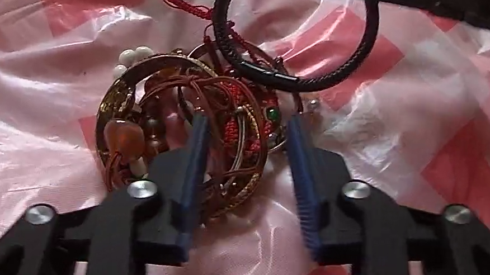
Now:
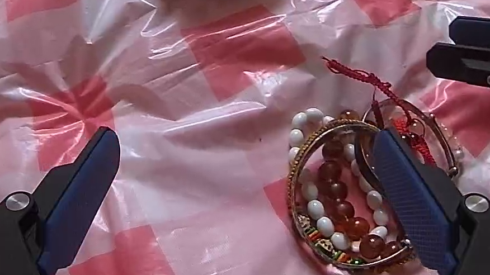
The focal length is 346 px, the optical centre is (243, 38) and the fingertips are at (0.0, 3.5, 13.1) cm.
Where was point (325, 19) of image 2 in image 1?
out of view
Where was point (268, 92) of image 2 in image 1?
[101, 28]
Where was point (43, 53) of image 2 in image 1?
out of view
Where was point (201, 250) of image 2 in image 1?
[0, 169]
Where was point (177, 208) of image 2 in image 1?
out of view
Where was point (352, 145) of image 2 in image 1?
[183, 86]
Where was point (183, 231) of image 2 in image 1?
out of view
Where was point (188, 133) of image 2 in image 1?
[14, 60]
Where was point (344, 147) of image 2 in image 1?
[173, 88]
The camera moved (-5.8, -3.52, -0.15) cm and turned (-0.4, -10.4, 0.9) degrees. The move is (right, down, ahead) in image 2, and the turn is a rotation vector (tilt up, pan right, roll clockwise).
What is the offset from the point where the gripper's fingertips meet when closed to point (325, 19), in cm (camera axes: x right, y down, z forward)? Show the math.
Match in image 1: out of view, so can't triangulate
Depth ≈ 21.6 cm
Right of the camera = (x − centre x) × depth / focal length = (325 − 243) × 21.6 / 346 = 5.1 cm
Down from the camera = (y − centre y) × depth / focal length = (19 − 38) × 21.6 / 346 = -1.2 cm
From the fingertips = (right, down, depth) − fingertips = (5.1, -1.2, 21.6) − (0.0, 3.5, 13.1) = (5.1, -4.7, 8.5) cm
If I closed now, would that point be between the fingertips? no
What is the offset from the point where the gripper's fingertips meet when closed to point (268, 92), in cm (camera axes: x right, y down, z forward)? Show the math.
Match in image 1: (101, 28)
Lens distortion: too large to triangulate
Depth ≈ 18.9 cm
Right of the camera = (x − centre x) × depth / focal length = (268 − 243) × 18.9 / 346 = 1.4 cm
Down from the camera = (y − centre y) × depth / focal length = (92 − 38) × 18.9 / 346 = 2.9 cm
From the fingertips = (right, down, depth) − fingertips = (1.4, 2.9, 18.9) − (0.0, 3.5, 13.1) = (1.4, -0.6, 5.8) cm
If I closed now, would that point be between the fingertips? no
